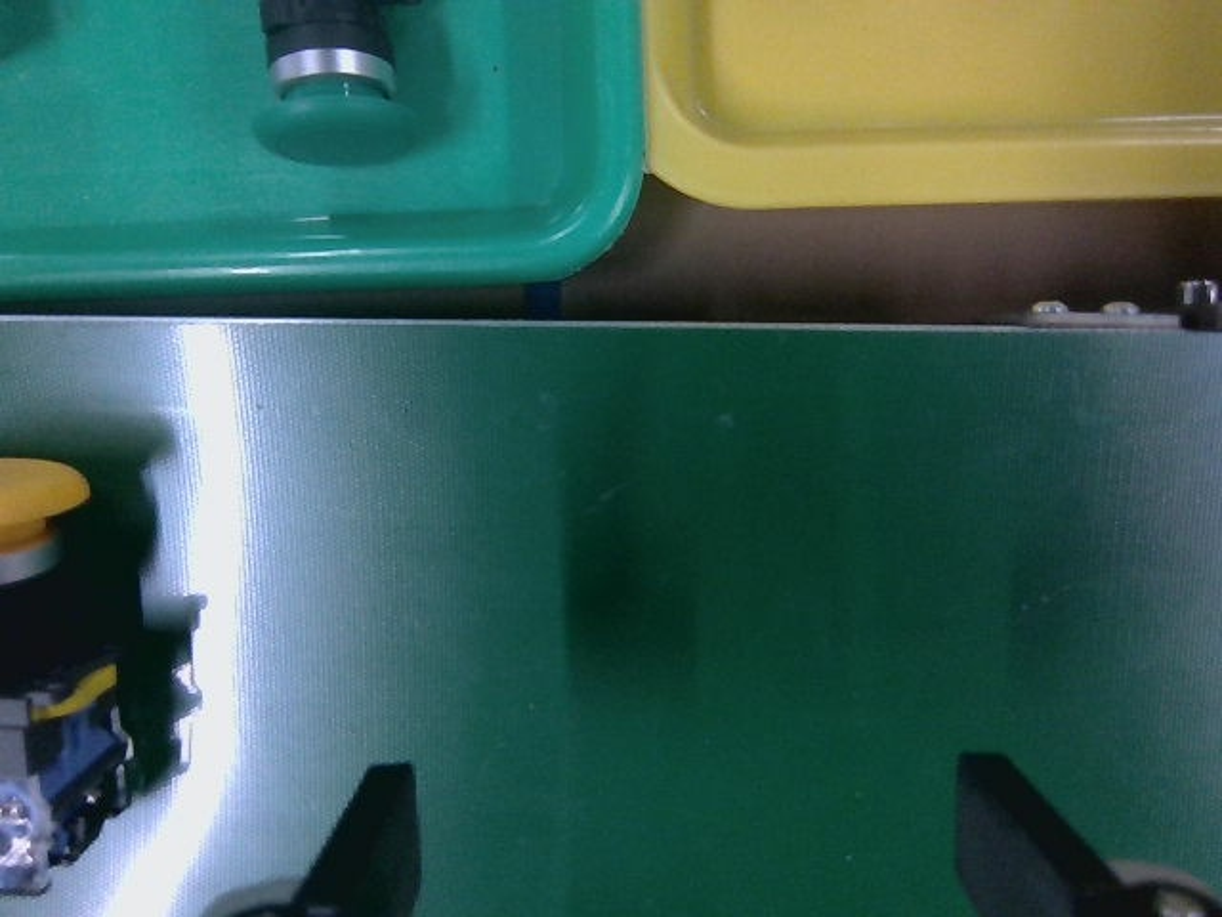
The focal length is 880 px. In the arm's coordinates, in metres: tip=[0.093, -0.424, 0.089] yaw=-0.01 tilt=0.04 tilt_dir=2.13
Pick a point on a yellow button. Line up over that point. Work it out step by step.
Yellow button: at (41, 488)
Where the gripper would land: (675, 725)
Gap right in the image ≈ -0.123 m
Gap up in the image ≈ 0.055 m
Image right, in the arm's axes = (cos(yaw), sin(yaw)) = (cos(-0.01), sin(-0.01)) = (1.000, -0.010)
Image up, in the arm's axes = (-sin(yaw), cos(yaw)) = (0.010, 1.000)
Move = gap right × image right + gap up × image up = -0.123 × (1.000, -0.010) + 0.055 × (0.010, 1.000) = (-0.122, 0.056) m
Goal = tip + move = (0.093, -0.424) + (-0.122, 0.056) = (-0.029, -0.368) m
Length of the move = √((-0.122)² + 0.056²) = 0.134 m
Lined up before the move (within 0.02 m)? 0.134 ≥ 0.02, so no
